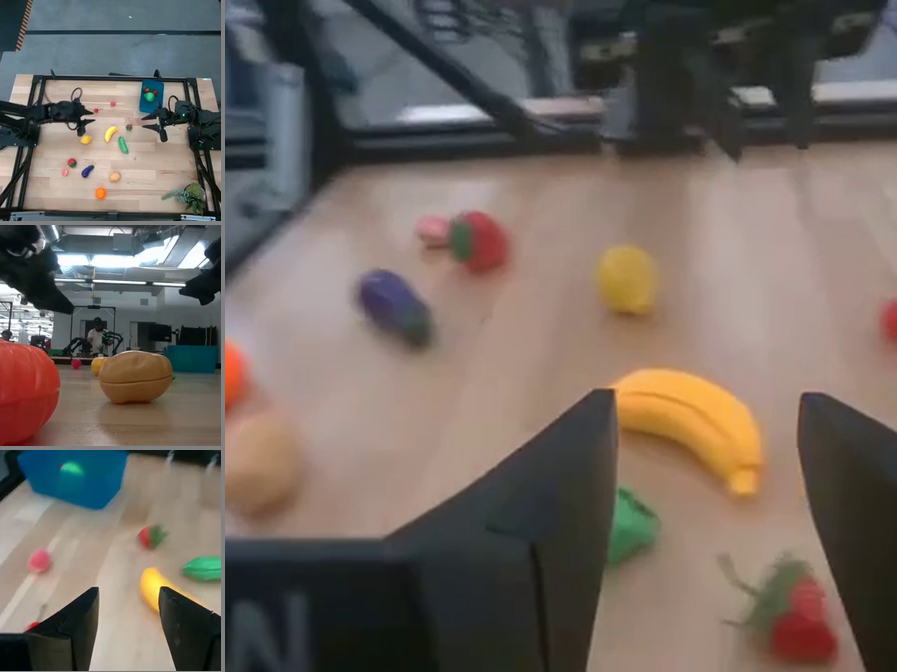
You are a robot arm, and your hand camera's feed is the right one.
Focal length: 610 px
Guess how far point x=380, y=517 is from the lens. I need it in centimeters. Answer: 31.6 centimeters
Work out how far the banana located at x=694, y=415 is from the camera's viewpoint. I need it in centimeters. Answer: 29.9 centimeters
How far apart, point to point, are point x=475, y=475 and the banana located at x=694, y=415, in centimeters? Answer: 11.9 centimeters
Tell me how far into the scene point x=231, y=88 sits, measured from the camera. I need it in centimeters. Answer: 231.4 centimeters
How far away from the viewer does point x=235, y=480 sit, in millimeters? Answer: 310 millimeters
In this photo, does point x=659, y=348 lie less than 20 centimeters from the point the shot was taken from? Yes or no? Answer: no
